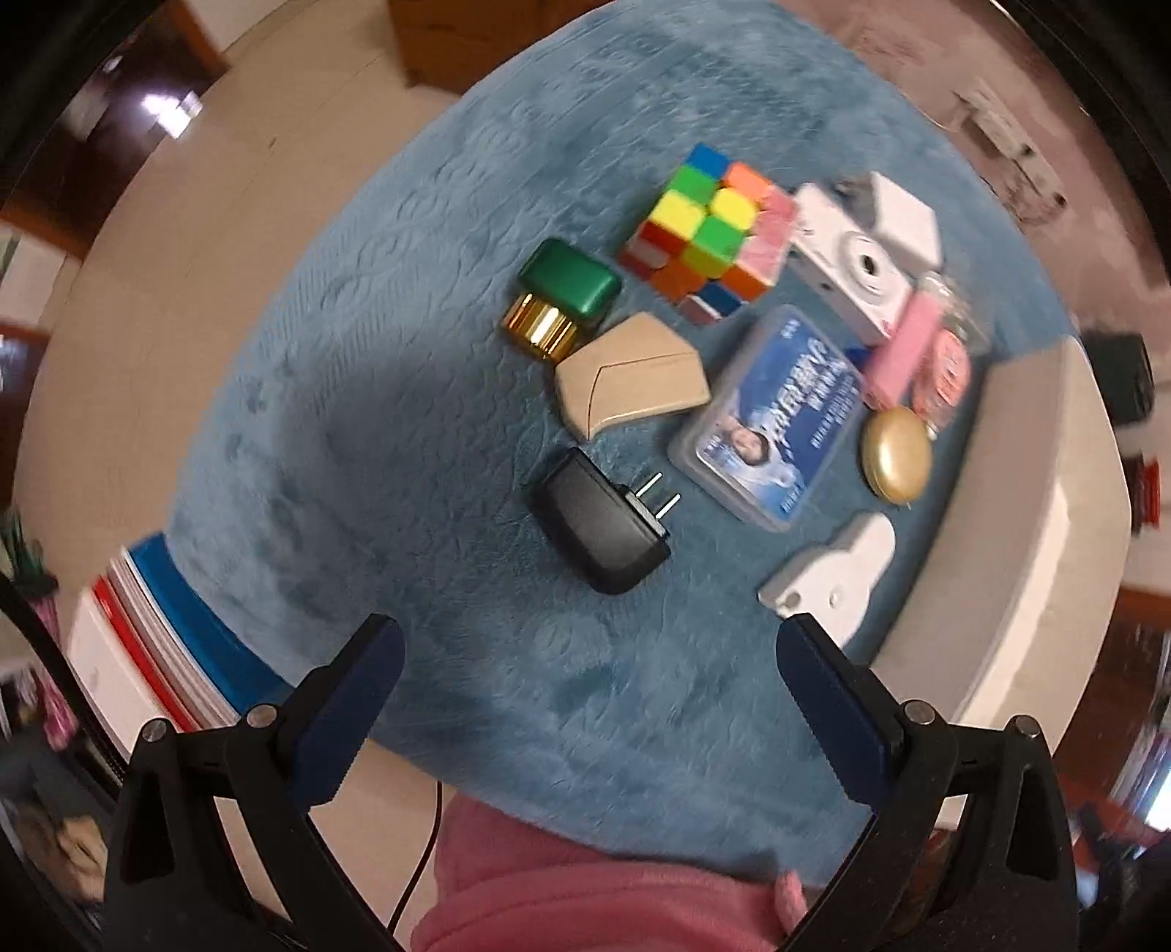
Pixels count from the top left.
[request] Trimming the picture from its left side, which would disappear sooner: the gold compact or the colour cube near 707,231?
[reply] the colour cube
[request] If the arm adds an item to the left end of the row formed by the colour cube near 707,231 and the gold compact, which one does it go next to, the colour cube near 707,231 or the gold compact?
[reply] the colour cube
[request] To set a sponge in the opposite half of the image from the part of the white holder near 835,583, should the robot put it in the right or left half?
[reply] left
